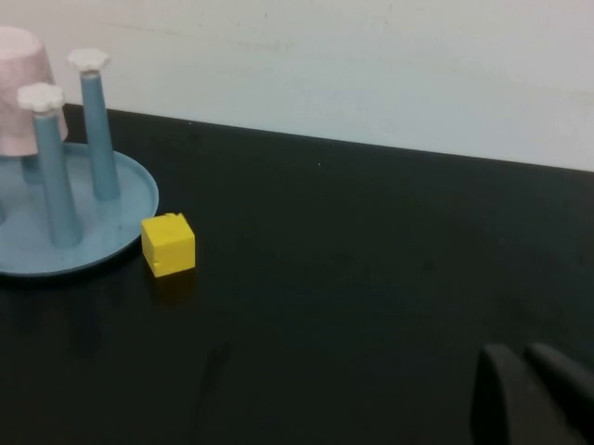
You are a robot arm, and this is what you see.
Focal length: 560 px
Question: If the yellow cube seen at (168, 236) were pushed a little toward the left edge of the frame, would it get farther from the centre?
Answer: Yes.

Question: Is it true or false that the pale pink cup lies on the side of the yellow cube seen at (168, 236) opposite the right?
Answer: True.

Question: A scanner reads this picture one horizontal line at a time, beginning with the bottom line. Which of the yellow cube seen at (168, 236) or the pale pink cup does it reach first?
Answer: The yellow cube.

